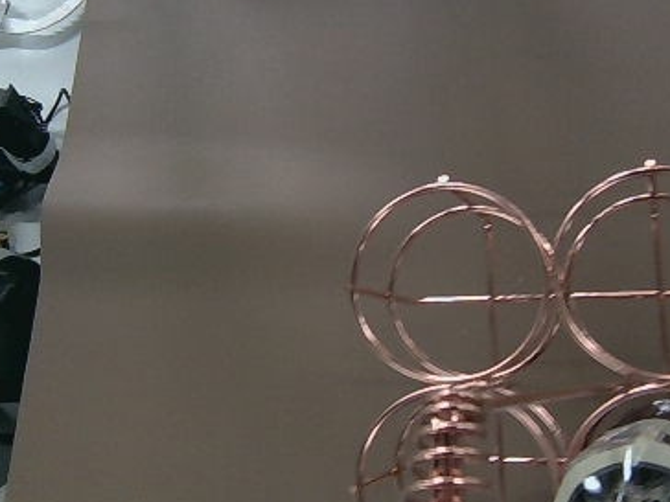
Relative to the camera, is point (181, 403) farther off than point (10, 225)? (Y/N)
N.

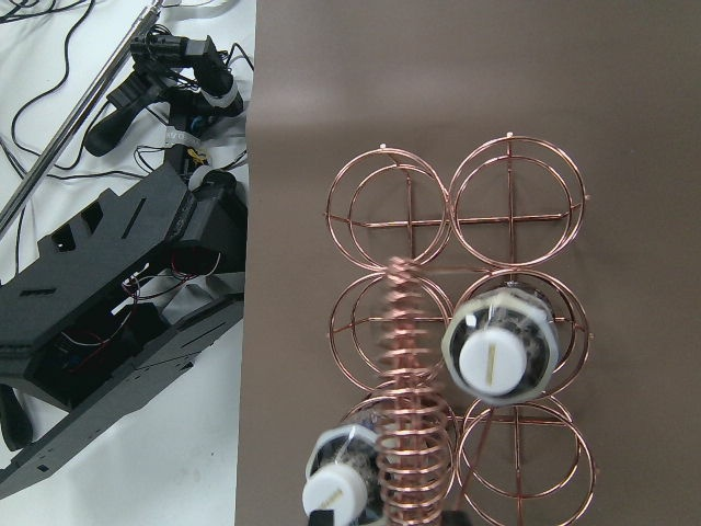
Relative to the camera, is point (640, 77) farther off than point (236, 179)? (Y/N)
N.

